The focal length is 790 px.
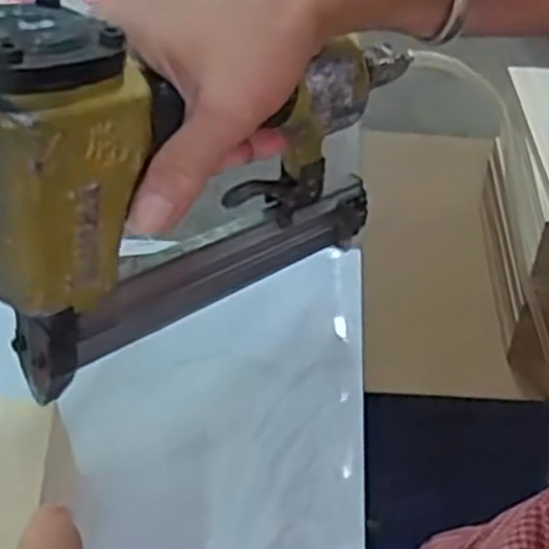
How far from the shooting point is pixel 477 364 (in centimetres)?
110.1

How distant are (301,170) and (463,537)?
23.6 centimetres

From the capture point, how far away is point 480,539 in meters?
0.447

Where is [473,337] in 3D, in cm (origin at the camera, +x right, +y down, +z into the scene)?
(28.5, 9.0, 110.3)

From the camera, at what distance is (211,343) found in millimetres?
484

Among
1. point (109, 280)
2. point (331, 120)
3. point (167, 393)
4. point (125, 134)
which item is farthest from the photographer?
point (167, 393)

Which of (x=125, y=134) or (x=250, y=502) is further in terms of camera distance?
(x=250, y=502)

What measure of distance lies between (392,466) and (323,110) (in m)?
0.567

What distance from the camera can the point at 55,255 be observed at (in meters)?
0.293

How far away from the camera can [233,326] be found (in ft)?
1.616

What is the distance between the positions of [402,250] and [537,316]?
0.311 metres

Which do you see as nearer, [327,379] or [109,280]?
[109,280]

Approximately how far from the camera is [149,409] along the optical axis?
44.7 centimetres

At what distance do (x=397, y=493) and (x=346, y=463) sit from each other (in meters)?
0.452

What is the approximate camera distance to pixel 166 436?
436 millimetres

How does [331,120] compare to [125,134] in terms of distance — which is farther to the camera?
[331,120]

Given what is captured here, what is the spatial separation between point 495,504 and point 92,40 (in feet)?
2.354

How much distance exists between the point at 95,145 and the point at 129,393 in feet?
0.680

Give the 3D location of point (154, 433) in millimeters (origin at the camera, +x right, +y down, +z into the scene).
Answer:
(-63, 85, 436)

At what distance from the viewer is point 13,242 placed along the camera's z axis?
0.284 m

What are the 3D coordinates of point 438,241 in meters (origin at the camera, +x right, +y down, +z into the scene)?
(0.230, -0.046, 1.081)

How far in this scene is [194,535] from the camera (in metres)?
0.393

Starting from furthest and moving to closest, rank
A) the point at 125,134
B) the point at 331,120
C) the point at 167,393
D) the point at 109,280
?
the point at 167,393
the point at 331,120
the point at 109,280
the point at 125,134
